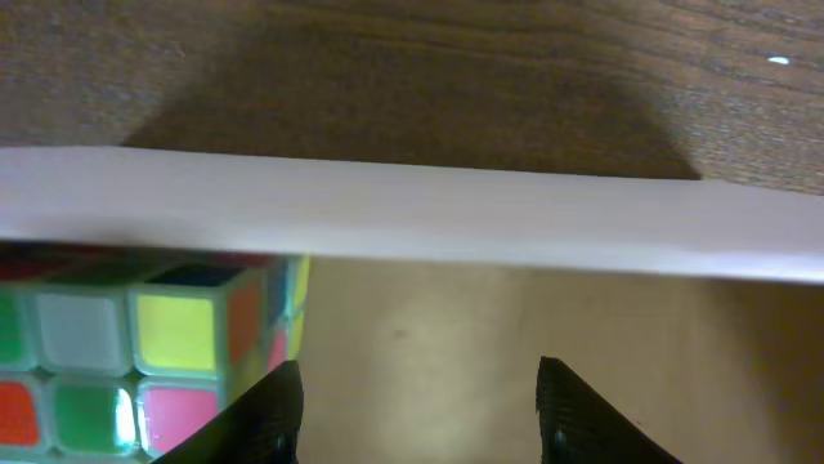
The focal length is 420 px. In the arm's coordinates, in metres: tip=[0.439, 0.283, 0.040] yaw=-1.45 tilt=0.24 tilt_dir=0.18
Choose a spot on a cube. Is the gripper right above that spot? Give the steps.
Cube: pixel (93, 410)
Spot straight below the gripper: (410, 307)
Offset right in the image: about -0.070 m
Offset up in the image: about -0.006 m
Image right, in the arm's axes = (cos(yaw), sin(yaw)) = (cos(-1.45), sin(-1.45)) = (0.121, -0.993)
Image up, in the arm's axes = (-sin(yaw), cos(yaw)) = (0.993, 0.121)
Move = offset right * image right + offset up * image up = -0.070 * (0.121, -0.993) + (-0.006) * (0.993, 0.121) = (-0.014, 0.069) m
Goal = tip + move = (0.439, 0.283) + (-0.014, 0.069) = (0.425, 0.352) m
Distance to move = sqrt((-0.014)^2 + 0.069^2) = 0.070 m
Lined up (within 0.02 m)? 0.070 >= 0.02, so no
